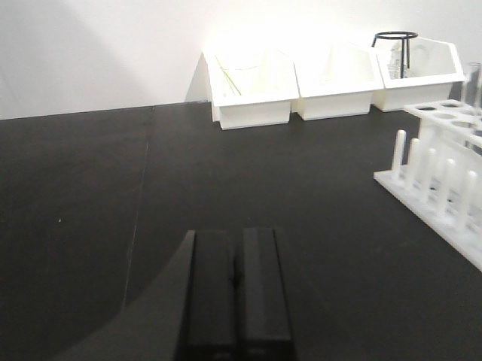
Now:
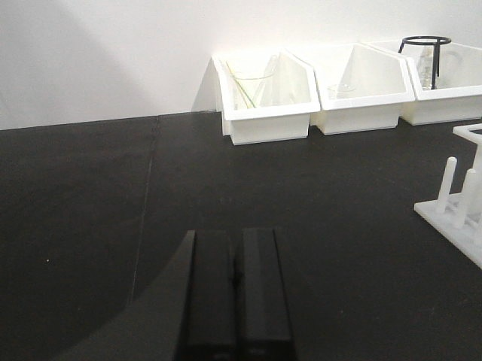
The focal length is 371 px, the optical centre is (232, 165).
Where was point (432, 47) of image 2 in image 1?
[401, 41]
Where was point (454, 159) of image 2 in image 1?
[403, 132]
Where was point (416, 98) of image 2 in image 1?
[384, 87]
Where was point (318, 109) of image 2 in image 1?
[297, 96]
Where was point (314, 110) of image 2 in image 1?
[293, 98]
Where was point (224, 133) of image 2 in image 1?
[214, 119]
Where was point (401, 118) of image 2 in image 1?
[373, 105]
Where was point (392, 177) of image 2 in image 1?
[359, 153]
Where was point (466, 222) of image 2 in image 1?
[414, 185]
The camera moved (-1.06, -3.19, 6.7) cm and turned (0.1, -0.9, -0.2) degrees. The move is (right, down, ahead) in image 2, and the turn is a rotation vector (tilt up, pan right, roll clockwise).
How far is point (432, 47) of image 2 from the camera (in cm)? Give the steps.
Match in image 1: (401, 41)
Lens distortion: small
Without the rotation = (401, 41) rotated by (-0.1, 0.9, 0.2) degrees = (408, 41)
Parallax in x = 408 - 432 = -24 px
Pixels from centre = 408 - 232 = 176 px
Depth = (focal length * move right - pixels from centre * move ahead) / parallax = (371 * (-1.06) - 176 * 6.7) / (-24) = (-393.26 - 1179.2) / (-24) = -1572.46 / (-24) = 65.5 cm
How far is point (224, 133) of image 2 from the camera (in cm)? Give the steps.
Match in image 1: (214, 119)
Lens distortion: small
Without the rotation = (214, 119) rotated by (-0.1, 0.9, 0.2) degrees = (220, 120)
Parallax in y = 120 - 133 = -13 px
Pixels from centre = 120 - 165 = -45 px
Depth = (focal length * move down - pixels from centre * move ahead) / parallax = (371 * (-3.19) - (-45) * 6.7) / (-13) = (-1183.49 - (-301.5)) / (-13) = -881.99 / (-13) = 67.8 cm
